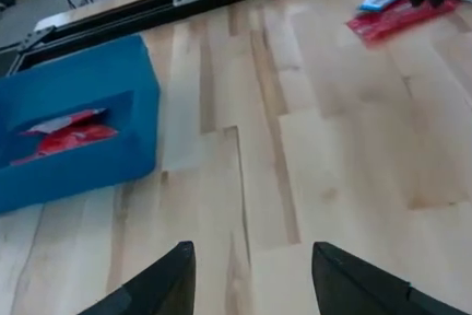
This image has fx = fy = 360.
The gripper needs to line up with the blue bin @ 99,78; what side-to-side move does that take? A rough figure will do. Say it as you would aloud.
eighteen centimetres left
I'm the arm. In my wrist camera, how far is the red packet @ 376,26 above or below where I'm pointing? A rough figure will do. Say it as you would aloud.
ten centimetres up
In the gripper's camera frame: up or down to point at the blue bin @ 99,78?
up
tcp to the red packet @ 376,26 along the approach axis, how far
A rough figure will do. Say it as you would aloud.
thirty-six centimetres
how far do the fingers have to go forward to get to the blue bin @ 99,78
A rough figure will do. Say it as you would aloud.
forty centimetres
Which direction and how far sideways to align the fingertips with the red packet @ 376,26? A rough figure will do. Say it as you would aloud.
seventeen centimetres right
